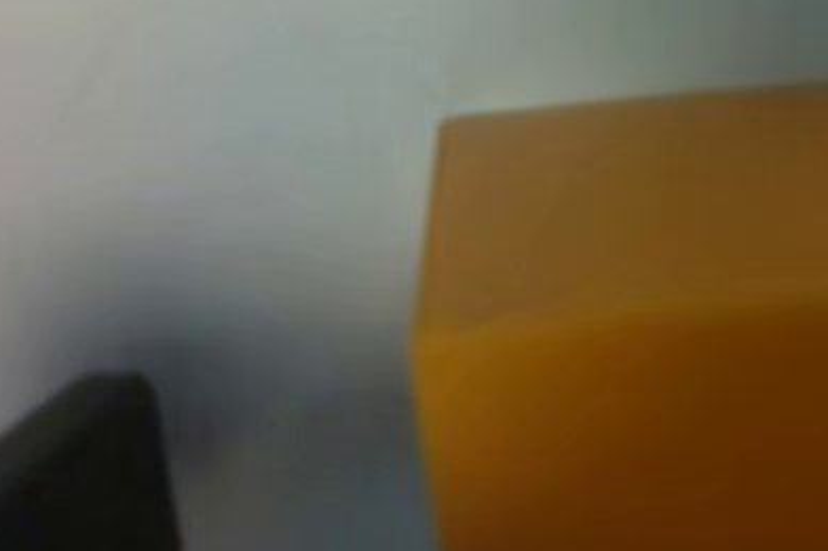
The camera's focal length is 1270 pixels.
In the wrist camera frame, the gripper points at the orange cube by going up.
